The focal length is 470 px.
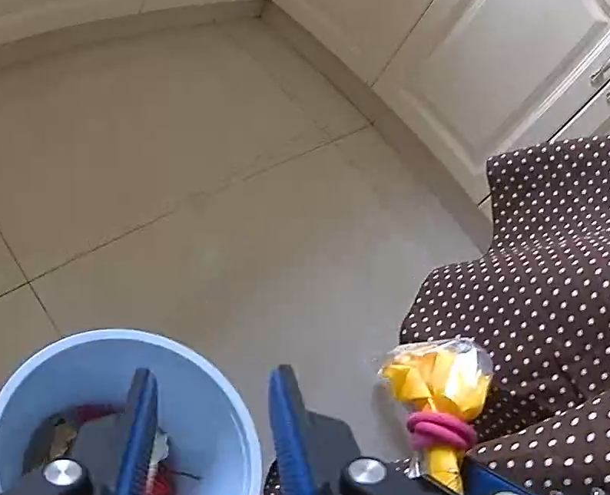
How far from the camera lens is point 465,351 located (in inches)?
6.84

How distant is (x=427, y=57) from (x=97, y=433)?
113.6 centimetres

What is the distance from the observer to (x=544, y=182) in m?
0.43

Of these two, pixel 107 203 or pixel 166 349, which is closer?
pixel 166 349

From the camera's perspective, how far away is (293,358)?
77.4 cm

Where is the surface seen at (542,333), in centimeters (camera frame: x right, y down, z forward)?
(17.3, 5.8, 30.6)

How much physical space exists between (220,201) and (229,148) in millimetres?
145

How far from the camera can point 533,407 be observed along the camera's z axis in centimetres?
30.4

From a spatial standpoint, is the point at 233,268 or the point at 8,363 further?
the point at 233,268

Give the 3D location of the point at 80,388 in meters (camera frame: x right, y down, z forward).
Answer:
(-0.238, 0.154, 0.454)

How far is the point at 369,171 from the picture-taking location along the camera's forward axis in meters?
1.13

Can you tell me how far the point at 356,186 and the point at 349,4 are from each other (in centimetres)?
48.6

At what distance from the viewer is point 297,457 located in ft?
0.29

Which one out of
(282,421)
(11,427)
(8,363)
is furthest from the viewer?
(8,363)

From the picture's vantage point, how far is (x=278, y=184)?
3.164 ft

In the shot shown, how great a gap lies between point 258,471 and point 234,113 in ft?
2.66

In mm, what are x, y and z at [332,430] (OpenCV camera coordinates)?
(7, 39, 98)

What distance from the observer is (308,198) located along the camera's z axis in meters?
0.98

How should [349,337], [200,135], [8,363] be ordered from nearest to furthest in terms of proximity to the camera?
1. [8,363]
2. [349,337]
3. [200,135]

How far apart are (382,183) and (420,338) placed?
76.8 cm

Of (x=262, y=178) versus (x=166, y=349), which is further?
(x=262, y=178)

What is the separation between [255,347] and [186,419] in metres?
0.27

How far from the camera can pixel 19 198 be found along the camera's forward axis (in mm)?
677
